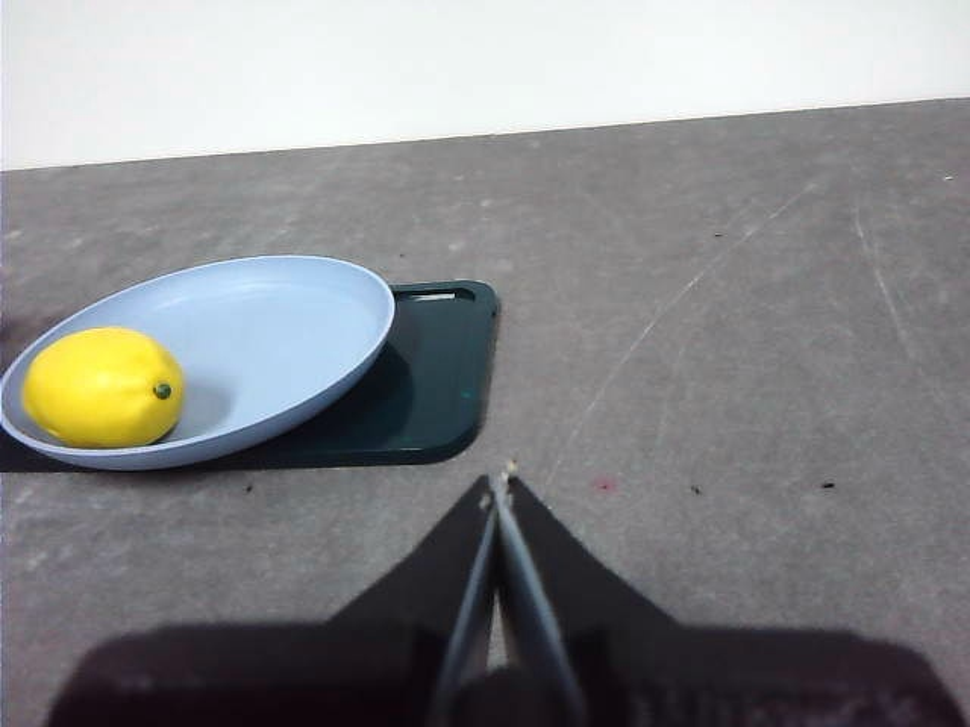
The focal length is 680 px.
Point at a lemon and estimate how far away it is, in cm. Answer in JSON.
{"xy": [102, 388], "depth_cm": 29.3}
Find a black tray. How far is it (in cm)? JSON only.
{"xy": [432, 377], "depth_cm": 36.2}
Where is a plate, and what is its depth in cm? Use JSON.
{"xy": [287, 332], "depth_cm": 40.4}
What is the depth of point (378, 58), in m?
0.71
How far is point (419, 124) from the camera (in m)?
0.74
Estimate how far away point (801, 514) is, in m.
0.27
